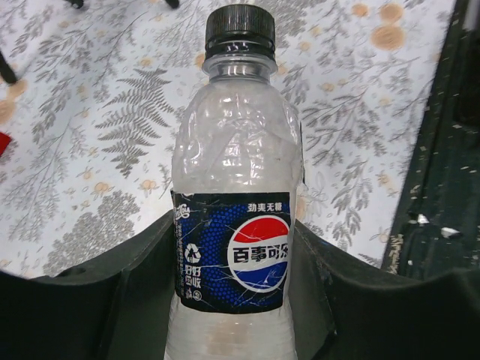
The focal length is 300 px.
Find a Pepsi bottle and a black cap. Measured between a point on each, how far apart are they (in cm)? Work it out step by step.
Pepsi bottle: pixel (237, 160), depth ~ 9.9 cm
Black cap: pixel (241, 28), depth ~ 11.1 cm
Gap across the image ~ 5.1 cm
Depth gap = 11.1 - 9.9 = 1.2 cm
Total distance = sqrt(gap across the image**2 + depth gap**2) = sqrt(5.1**2 + 1.2**2) = 5.2 cm
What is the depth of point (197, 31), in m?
0.409
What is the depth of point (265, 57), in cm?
11.5
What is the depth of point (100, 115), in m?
0.385
